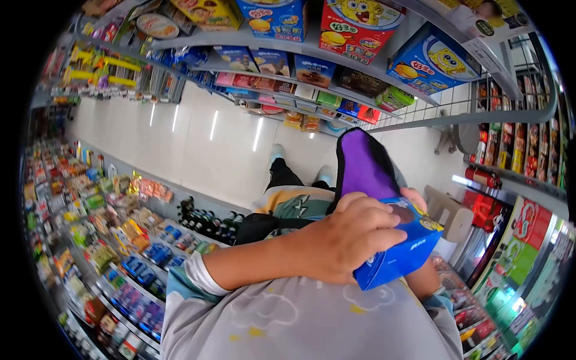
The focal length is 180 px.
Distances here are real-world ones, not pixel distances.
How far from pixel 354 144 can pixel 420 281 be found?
0.296m

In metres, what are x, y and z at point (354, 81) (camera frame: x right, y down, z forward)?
(0.128, -0.241, 0.386)

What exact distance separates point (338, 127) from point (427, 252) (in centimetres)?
108.5

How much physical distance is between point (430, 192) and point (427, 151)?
42.5cm

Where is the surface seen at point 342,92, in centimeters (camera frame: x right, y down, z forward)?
(11.4, -24.9, 46.8)

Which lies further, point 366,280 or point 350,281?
point 350,281

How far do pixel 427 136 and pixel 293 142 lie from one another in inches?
51.50

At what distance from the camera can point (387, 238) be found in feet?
0.519

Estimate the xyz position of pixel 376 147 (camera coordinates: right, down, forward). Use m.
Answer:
(0.112, -0.049, 0.257)

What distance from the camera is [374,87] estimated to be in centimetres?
38.1

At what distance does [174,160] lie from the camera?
1.538 metres

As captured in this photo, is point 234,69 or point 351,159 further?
point 234,69

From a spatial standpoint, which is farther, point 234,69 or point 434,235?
point 234,69

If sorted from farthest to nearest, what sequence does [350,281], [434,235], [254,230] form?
1. [254,230]
2. [350,281]
3. [434,235]

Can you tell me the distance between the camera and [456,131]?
1030 mm

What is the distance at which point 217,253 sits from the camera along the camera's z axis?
25.9 cm

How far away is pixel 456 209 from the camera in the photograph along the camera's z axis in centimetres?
164.1

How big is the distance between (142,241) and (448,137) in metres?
2.636

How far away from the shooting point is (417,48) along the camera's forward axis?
15.6 cm

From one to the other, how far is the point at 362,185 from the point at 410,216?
8.0 cm

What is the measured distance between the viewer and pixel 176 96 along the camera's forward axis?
1.239 meters

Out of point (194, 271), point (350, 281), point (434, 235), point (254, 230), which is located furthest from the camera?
point (254, 230)

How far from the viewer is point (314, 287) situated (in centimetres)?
22.1
